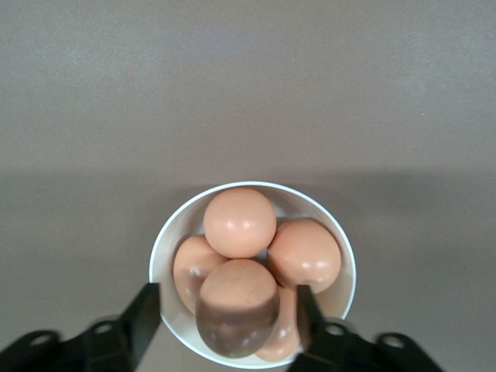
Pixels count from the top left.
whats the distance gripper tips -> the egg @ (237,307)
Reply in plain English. I estimate 0.9 inches.
